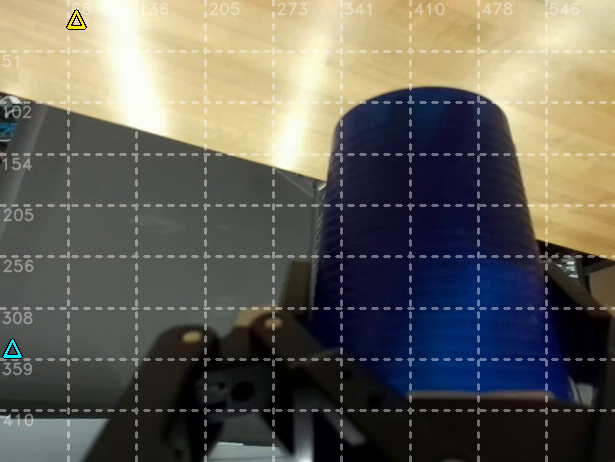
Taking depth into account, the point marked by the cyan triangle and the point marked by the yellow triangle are 37.1 in apart.
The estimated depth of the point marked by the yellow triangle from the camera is 11.9 in.
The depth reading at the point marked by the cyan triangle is 40.4 in.
